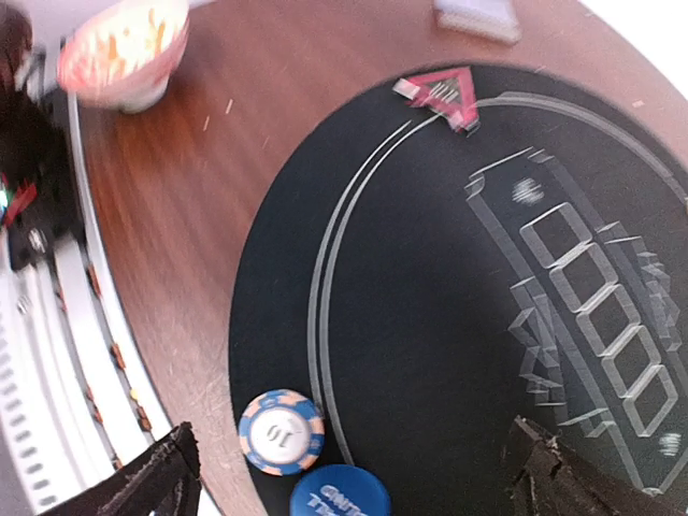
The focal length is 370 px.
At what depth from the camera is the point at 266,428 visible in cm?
15.9

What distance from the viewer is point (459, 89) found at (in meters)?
0.26

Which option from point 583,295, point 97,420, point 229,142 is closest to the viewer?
point 97,420

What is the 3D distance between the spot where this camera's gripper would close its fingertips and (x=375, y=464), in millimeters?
92

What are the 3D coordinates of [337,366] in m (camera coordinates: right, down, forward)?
(-0.006, 0.058, 0.186)

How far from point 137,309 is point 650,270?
14.41 inches

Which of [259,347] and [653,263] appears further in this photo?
[653,263]

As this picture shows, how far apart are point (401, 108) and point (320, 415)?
0.22 meters

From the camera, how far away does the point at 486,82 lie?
0.28m

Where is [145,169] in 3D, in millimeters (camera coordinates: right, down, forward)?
(-147, -62, 231)

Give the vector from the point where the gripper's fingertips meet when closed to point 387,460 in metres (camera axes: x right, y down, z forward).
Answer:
(0.018, 0.051, 0.075)

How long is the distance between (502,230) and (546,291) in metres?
0.05

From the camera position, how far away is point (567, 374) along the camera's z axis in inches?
7.36

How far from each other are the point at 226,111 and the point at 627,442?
0.37m

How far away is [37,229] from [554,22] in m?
0.59

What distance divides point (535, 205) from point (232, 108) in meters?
0.24

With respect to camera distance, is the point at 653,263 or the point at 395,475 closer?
the point at 395,475

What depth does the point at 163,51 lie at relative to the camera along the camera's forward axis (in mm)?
204

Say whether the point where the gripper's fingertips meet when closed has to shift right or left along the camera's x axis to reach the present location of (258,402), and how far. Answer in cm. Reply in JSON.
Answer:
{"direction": "left", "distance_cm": 4.6}

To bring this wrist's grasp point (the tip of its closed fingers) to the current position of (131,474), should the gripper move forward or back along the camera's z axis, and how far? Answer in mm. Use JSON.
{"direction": "back", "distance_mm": 31}

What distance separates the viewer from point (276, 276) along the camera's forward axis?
204 mm

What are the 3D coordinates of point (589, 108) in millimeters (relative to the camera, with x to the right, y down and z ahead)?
(237, -145, 285)

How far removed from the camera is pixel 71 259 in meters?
0.20

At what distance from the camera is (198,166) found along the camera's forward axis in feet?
0.77

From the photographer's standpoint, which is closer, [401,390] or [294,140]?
[401,390]

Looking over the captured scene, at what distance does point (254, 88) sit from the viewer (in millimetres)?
265

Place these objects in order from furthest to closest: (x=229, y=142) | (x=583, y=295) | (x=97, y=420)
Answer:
(x=229, y=142)
(x=583, y=295)
(x=97, y=420)
